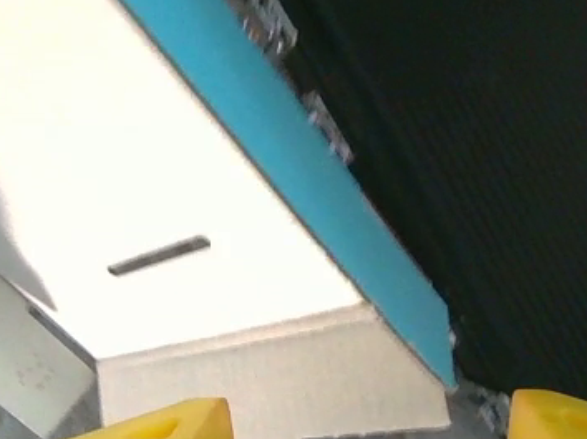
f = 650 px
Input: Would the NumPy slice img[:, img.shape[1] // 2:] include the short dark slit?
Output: no
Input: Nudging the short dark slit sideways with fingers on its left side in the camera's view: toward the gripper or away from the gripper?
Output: toward the gripper
